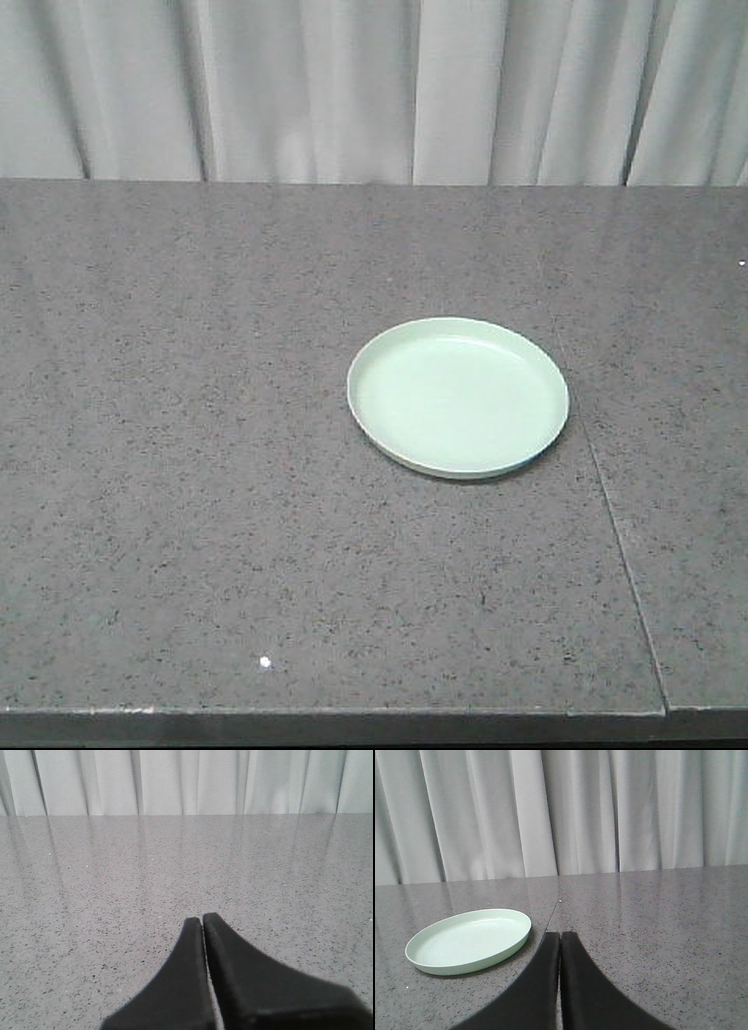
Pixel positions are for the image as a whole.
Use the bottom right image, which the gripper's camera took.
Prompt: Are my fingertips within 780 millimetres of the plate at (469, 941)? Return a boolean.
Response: True

